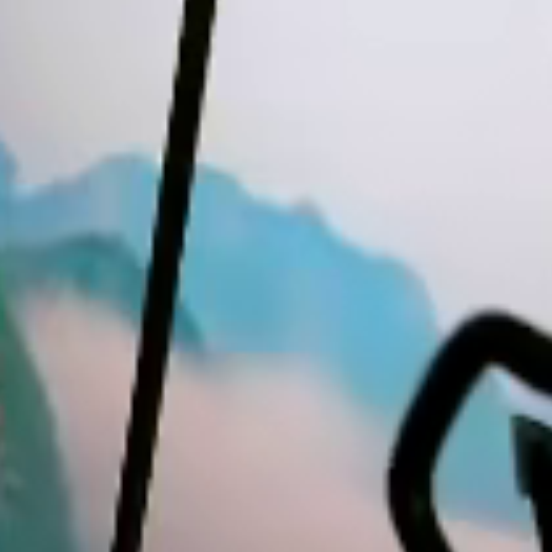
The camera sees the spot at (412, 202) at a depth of 196 millimetres.
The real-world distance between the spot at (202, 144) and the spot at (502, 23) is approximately 50 millimetres.
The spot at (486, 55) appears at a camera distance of 188 millimetres.
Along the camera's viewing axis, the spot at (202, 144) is 201 millimetres out.
